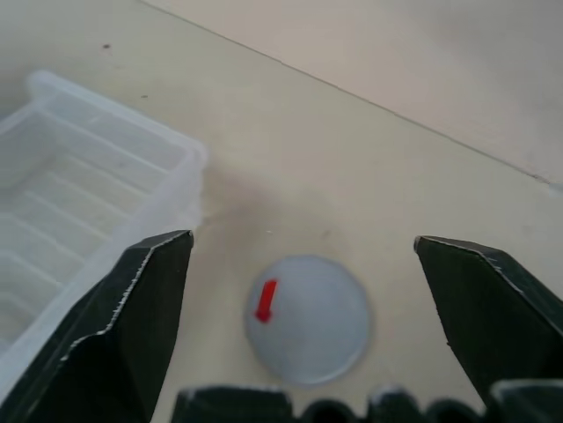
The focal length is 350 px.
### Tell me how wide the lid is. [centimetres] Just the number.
10

